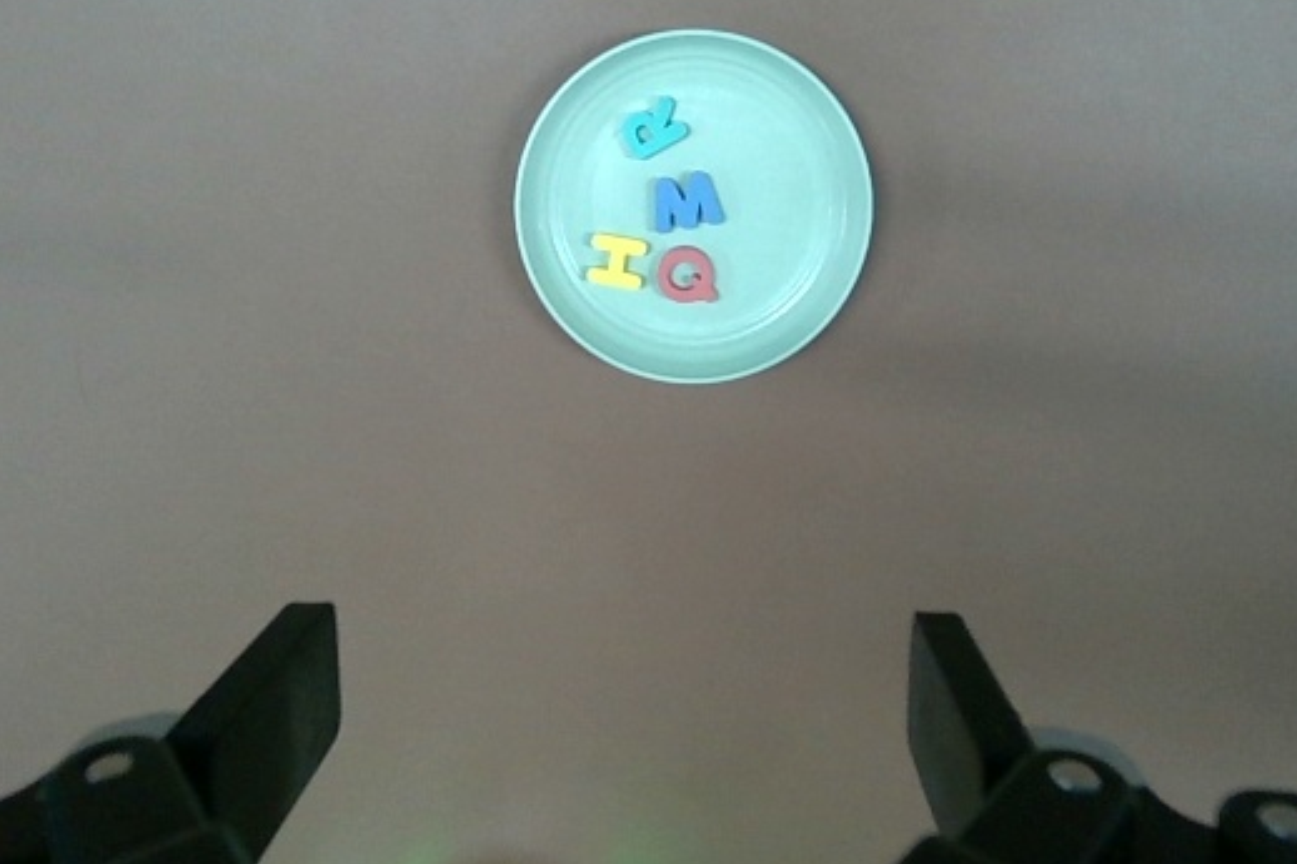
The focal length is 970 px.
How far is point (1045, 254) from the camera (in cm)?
57.6
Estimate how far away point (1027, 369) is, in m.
0.593
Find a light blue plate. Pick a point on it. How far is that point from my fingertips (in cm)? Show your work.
Where the fingertips would meet: at (625, 660), depth ~ 16.4 cm
Light blue plate: at (774, 144), depth ~ 55.5 cm
Ahead = object depth - fingertip depth = 55.5 - 16.4 = 39.1 cm
Right of the fingertips ~ 6.1 cm
Down from the fingertips ~ -14.8 cm
Distance = sqrt(ahead**2 + right**2 + down**2) = sqrt(39.1**2 + 6.1**2 + (-14.8)**2) = 42.2 cm
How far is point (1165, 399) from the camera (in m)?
0.598
